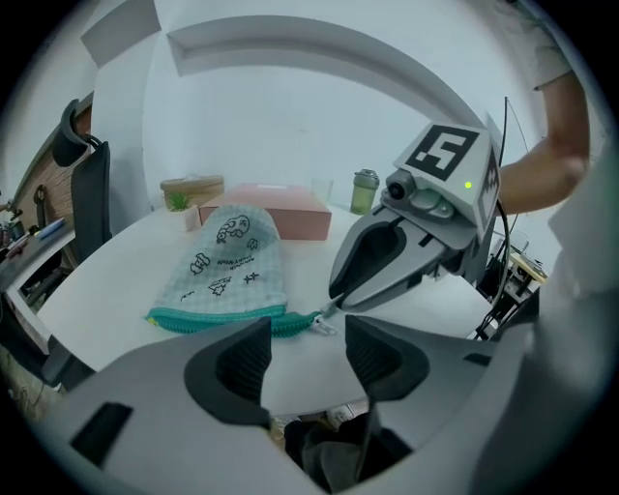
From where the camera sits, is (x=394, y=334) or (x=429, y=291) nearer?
(x=394, y=334)

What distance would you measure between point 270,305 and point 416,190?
6.73 inches

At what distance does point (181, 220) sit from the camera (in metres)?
0.237

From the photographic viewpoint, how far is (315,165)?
0.601 m

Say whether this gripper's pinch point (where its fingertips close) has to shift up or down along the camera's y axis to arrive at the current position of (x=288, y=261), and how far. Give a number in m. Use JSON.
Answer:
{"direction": "up", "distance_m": 0.032}

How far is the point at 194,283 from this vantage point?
0.435 ft

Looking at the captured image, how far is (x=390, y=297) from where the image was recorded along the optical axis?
11.2 centimetres

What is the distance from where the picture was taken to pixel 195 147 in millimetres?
464

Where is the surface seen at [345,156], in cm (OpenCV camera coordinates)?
(17.1, -41.7, 59.3)

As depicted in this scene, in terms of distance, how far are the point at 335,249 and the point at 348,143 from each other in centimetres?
57.6

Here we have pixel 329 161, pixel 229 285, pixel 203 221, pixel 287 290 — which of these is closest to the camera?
pixel 229 285

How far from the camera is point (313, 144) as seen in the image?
0.552 meters

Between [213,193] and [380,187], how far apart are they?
0.757m

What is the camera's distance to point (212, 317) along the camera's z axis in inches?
4.13

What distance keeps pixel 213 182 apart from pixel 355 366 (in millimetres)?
531

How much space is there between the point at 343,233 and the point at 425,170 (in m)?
0.242

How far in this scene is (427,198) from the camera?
0.332ft

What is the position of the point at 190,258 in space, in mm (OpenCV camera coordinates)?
(-133, 13, 139)

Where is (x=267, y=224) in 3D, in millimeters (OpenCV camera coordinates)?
(-59, -32, 204)

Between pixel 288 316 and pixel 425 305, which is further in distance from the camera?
pixel 425 305

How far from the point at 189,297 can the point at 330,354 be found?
5.74 inches

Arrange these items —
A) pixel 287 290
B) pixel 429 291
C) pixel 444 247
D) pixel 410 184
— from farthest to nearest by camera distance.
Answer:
pixel 429 291 → pixel 287 290 → pixel 410 184 → pixel 444 247

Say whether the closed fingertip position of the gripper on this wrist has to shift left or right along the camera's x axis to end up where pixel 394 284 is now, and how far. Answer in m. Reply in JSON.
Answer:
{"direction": "right", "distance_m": 0.058}

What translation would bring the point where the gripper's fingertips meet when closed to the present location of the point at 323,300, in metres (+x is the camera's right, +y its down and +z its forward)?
(0.010, 0.008, 0.054)

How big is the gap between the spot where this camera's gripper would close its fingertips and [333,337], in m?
0.039

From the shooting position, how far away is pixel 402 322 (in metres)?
0.144

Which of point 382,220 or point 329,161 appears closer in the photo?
point 382,220
